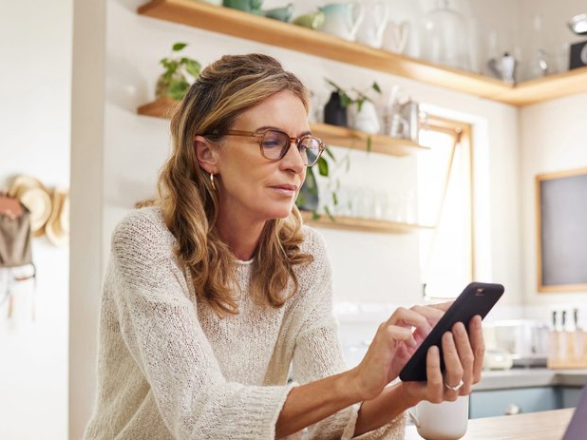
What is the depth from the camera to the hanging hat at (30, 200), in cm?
479.3
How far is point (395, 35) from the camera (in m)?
4.316
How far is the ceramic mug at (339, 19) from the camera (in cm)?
399.4
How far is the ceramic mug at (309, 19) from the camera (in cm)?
382.8
